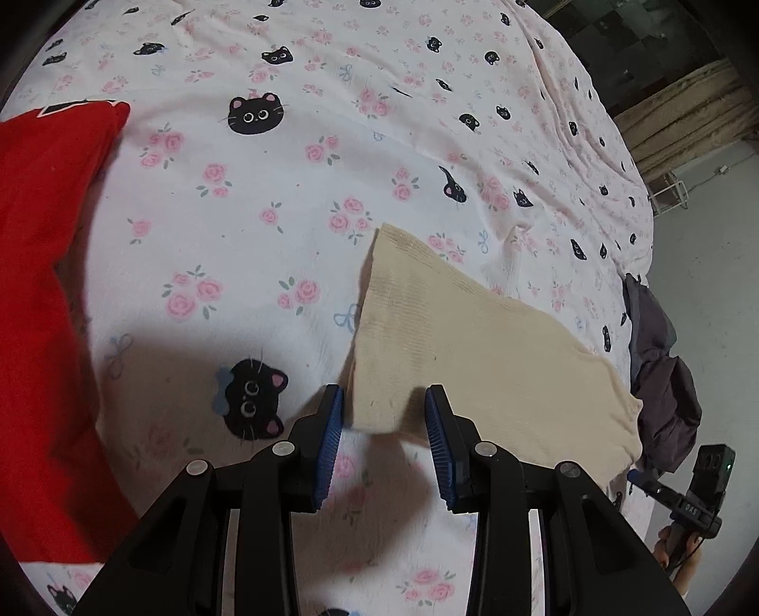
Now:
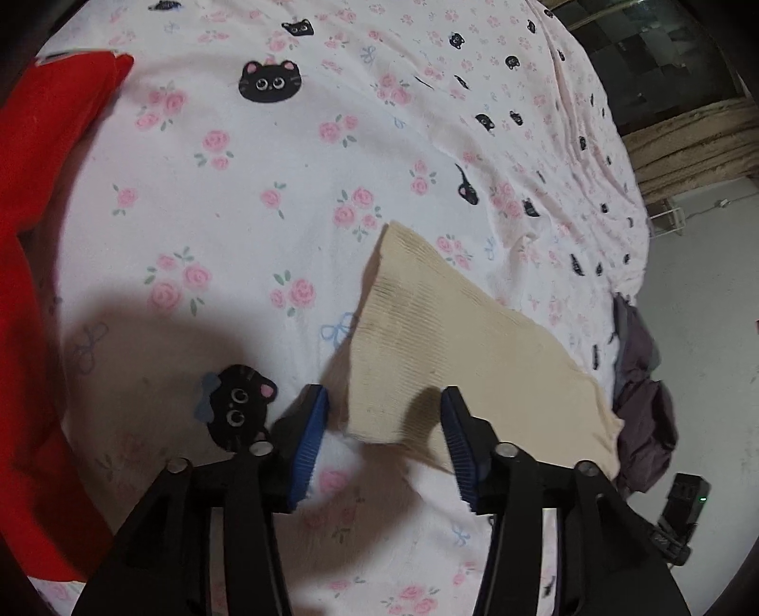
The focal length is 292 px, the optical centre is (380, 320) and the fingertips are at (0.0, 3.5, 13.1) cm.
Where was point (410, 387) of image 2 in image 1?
[411, 373]
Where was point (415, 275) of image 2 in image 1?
[408, 272]
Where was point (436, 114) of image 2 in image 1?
[416, 122]
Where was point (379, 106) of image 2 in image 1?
[359, 123]
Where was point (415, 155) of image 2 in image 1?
[396, 164]
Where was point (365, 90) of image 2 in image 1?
[346, 108]
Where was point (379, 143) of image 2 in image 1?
[361, 158]
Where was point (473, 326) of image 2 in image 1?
[468, 315]
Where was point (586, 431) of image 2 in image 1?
[603, 413]
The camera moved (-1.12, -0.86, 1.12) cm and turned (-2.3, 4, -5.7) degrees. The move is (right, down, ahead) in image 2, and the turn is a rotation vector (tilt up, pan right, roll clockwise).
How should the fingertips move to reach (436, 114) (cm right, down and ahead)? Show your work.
Match in image 1: (416, 122)
Lens distortion: significant, but it mostly cancels in the depth
Without the rotation = (416, 122) rotated by (2.3, -4, 5.7) degrees = (417, 110)
Shift in x = 417 - 436 = -19 px
Pixels from centre = 417 - 380 = 37 px
Depth = (focal length * move right - pixels from centre * move ahead) / shift = (292 * (-1.12) - 37 * 1.12) / (-19) = (-327.04 - 41.44) / (-19) = -368.48 / (-19) = 19.4 cm
Right of the camera ≈ 4.6 cm
Down from the camera ≈ -17.0 cm
Offset = (right, down, depth) - fingertips = (4.6, -17.0, 19.4) - (0.0, 3.5, 13.1) = (4.6, -20.5, 6.3) cm
Between the fingers? no
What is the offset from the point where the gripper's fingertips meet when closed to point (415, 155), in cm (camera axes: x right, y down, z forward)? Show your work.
Match in image 1: (396, 164)
Lens distortion: significant, but it mostly cancels in the depth
Without the rotation = (396, 164) rotated by (2.3, -4, 5.7) degrees = (392, 151)
Shift in x = 392 - 415 = -23 px
Pixels from centre = 392 - 380 = 12 px
Depth = (focal length * move right - pixels from centre * move ahead) / shift = (292 * (-1.12) - 12 * 1.12) / (-23) = (-327.04 - 13.44) / (-23) = -340.48 / (-23) = 14.8 cm
Right of the camera ≈ 2.0 cm
Down from the camera ≈ -9.5 cm
Offset = (right, down, depth) - fingertips = (2.0, -9.5, 14.8) - (0.0, 3.5, 13.1) = (2.0, -13.0, 1.7) cm
Between the fingers? no
